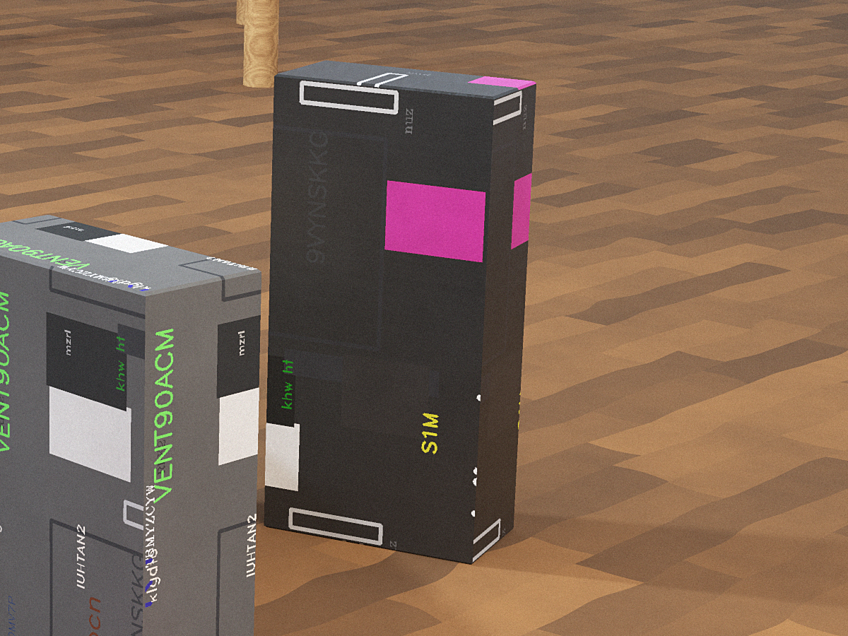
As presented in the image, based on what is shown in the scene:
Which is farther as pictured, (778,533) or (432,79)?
(778,533)

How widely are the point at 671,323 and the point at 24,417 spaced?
63.8cm

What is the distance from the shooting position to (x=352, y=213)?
83.1cm

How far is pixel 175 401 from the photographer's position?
22.77 inches

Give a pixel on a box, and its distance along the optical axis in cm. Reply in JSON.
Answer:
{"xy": [397, 306], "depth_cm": 83.3}

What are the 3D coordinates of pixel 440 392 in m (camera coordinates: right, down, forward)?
(0.006, 0.027, 0.834)

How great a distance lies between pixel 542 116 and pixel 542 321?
2.074 feet

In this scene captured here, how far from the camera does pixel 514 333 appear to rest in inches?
33.58

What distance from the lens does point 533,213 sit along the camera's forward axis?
1.448 m

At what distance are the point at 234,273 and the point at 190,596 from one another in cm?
8.5

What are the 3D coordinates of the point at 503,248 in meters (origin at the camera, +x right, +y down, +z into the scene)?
(0.029, -0.025, 0.830)

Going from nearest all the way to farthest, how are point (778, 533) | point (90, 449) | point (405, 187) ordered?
point (90, 449)
point (405, 187)
point (778, 533)

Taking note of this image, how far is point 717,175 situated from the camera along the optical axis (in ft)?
5.231

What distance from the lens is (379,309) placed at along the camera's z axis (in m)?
0.836

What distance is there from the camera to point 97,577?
594mm

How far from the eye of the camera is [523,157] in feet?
2.745

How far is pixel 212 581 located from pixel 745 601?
27.9cm

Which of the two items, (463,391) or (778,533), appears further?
(778,533)
